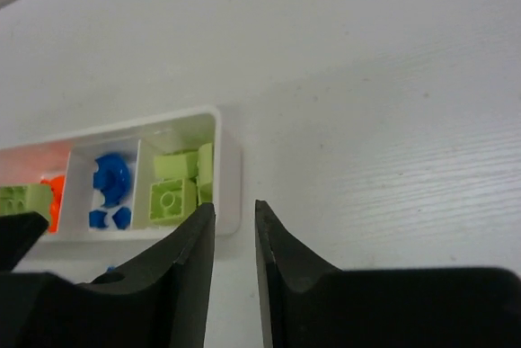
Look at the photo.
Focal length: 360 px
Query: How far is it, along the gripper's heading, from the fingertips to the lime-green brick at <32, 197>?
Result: about 3.8 cm
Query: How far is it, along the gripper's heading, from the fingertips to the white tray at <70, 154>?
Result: about 14.7 cm
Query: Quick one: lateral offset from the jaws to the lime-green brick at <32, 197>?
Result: left: 12.1 cm
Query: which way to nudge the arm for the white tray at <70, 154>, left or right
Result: left
